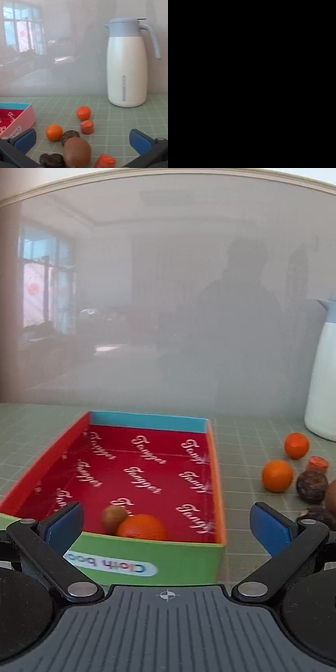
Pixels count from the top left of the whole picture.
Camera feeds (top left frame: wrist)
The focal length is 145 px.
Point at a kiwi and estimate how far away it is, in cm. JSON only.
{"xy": [77, 152], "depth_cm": 22.5}
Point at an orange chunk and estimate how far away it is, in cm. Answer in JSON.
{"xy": [104, 162], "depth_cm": 21.9}
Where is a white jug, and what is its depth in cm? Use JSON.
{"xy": [127, 69], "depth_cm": 38.5}
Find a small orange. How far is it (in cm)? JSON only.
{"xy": [54, 132], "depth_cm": 30.5}
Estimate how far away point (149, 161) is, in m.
0.062
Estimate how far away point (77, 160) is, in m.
0.218
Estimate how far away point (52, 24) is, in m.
0.508
